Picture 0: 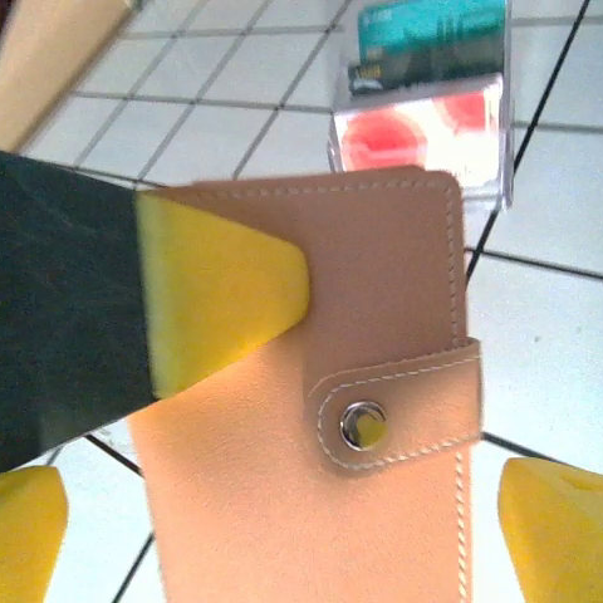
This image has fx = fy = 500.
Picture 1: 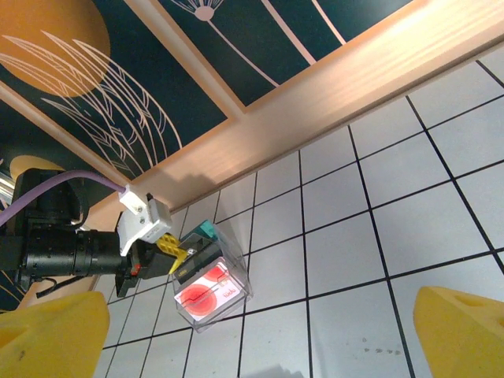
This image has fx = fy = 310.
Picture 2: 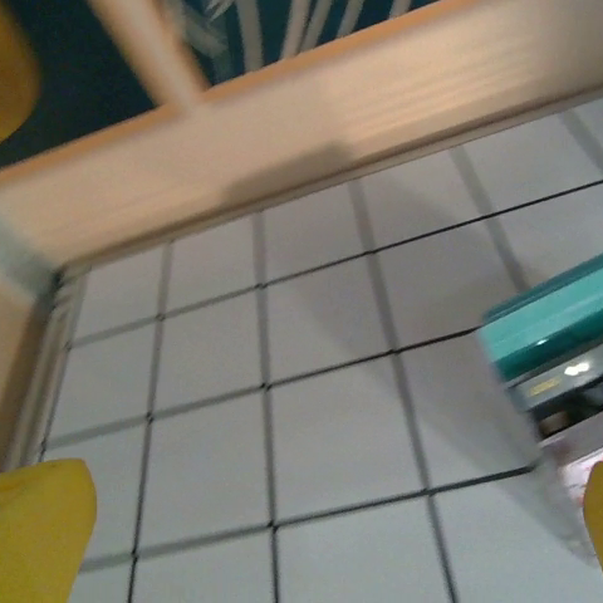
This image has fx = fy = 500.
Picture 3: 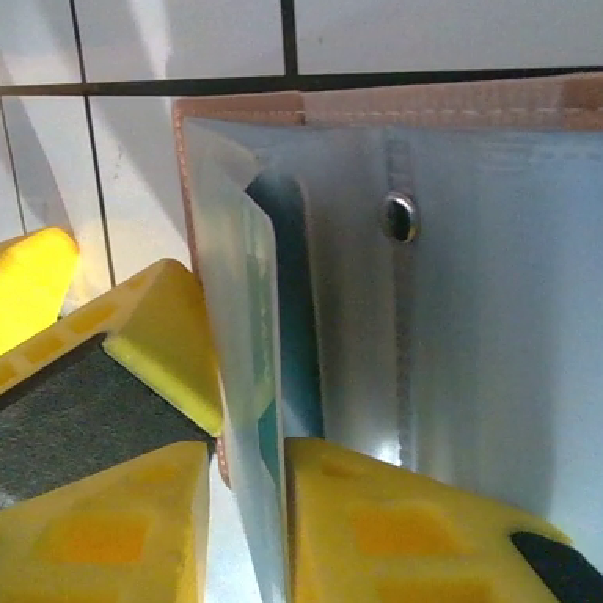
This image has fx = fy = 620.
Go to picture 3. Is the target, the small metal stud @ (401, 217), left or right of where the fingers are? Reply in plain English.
Easy: right.
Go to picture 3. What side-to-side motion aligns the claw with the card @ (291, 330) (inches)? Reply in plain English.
About 0.3 inches right, I think.
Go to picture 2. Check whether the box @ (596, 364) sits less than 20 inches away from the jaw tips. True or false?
true
